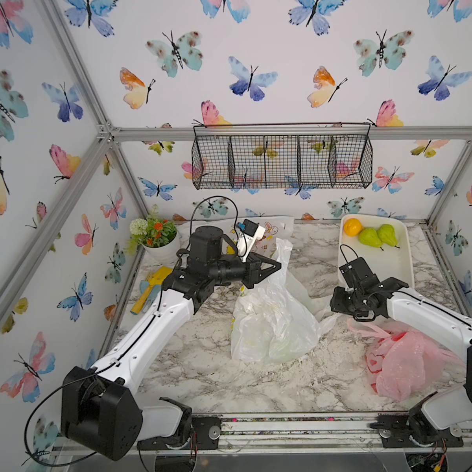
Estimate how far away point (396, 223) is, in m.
1.15
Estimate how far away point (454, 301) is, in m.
1.02
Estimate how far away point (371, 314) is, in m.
0.97
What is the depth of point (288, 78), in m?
0.85
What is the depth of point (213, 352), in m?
0.89
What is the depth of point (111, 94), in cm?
88.1
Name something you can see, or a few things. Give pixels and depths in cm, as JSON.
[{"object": "black wire basket", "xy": [317, 155], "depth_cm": 99.9}, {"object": "potted flower plant", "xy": [156, 235], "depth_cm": 98.5}]
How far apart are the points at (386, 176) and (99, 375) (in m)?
1.06
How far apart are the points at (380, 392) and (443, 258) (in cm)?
66.7
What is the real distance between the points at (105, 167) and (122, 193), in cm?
12.2
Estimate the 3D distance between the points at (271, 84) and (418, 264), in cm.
79.6
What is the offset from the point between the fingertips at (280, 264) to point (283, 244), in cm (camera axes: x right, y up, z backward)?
0.9, 5.1, -3.7
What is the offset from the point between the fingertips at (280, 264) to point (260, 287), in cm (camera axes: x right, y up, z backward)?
-5.0, -5.9, -2.7
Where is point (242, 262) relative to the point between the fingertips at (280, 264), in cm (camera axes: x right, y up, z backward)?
-8.7, 0.8, 6.4
